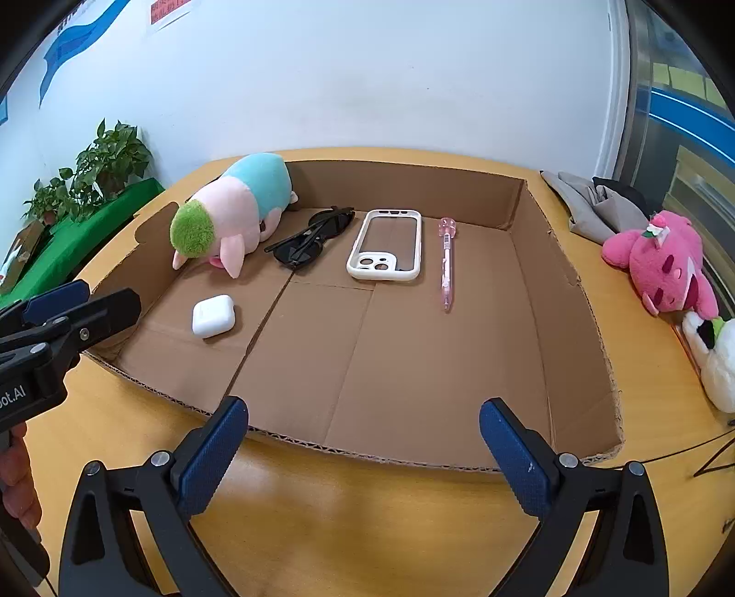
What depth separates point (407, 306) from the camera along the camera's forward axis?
265 mm

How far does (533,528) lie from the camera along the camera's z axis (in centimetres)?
12.9

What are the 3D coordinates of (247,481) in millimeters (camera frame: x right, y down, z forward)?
(-84, 119, 165)

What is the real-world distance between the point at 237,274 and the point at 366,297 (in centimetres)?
14.3

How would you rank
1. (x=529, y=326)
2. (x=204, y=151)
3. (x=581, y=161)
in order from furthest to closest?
(x=204, y=151) → (x=581, y=161) → (x=529, y=326)

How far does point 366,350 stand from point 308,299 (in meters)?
0.085

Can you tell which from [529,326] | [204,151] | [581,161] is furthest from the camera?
[204,151]

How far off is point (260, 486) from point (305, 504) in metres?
0.035

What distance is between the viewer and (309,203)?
1.323 ft

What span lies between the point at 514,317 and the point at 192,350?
1.039 feet

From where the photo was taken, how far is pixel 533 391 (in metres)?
0.198

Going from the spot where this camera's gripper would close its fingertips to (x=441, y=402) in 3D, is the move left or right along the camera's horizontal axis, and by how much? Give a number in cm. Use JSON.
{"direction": "right", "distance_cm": 5.6}

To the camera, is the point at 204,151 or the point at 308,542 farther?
the point at 204,151

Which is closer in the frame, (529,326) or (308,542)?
(308,542)

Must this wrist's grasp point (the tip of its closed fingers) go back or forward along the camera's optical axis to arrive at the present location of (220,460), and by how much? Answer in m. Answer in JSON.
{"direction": "back", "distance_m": 0.053}

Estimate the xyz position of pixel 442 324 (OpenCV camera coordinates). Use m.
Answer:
(0.071, 0.007, 0.249)

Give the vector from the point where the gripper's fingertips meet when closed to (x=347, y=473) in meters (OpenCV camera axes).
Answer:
(-0.013, 0.071, 0.043)

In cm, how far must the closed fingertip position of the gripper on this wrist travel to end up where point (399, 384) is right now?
8.7

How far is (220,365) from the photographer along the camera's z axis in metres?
0.224

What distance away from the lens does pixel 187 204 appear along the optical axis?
0.239 metres

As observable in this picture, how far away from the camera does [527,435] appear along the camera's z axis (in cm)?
7.5

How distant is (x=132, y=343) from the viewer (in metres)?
0.239

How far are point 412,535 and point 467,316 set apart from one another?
0.637 ft

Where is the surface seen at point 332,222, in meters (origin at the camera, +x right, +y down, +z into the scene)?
(-0.041, -0.122, 0.356)

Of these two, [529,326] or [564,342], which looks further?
[529,326]

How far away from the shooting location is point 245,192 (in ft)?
0.921

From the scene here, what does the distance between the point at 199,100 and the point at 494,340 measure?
109.1 centimetres
